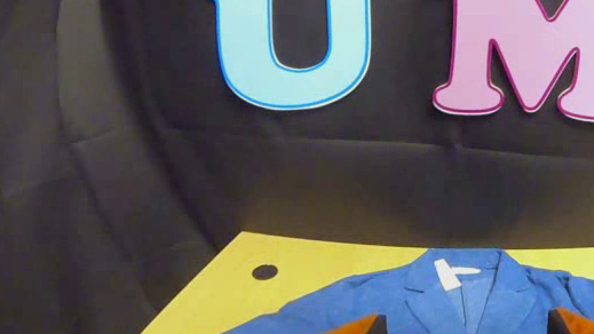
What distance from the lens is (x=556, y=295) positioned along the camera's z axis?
0.434 m

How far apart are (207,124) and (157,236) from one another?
39.5 cm

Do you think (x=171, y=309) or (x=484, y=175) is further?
(x=171, y=309)

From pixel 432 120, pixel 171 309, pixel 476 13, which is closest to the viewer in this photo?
pixel 476 13

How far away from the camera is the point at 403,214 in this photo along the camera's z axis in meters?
0.649

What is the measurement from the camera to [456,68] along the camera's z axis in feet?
1.558

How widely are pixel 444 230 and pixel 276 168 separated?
1.147ft

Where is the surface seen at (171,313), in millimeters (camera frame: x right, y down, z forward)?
(-281, 308, 645)

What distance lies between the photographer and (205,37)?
2.148 ft

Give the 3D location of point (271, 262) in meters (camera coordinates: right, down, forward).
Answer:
(-0.065, 0.221, 0.754)

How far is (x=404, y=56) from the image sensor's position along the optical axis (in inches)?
20.09

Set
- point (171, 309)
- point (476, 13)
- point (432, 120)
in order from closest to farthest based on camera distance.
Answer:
1. point (476, 13)
2. point (432, 120)
3. point (171, 309)

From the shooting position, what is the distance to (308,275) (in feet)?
2.260

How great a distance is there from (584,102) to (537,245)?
333mm

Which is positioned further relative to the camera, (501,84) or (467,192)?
(467,192)

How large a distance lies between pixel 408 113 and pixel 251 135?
31.0 centimetres

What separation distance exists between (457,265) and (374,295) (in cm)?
16.4

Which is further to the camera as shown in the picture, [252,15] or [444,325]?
[252,15]

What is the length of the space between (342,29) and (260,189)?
401 mm

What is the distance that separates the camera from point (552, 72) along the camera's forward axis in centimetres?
40.9

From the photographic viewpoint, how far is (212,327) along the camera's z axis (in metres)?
0.593

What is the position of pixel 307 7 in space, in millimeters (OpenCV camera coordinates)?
(-5, -282, 541)

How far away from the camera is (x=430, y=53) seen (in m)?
0.490
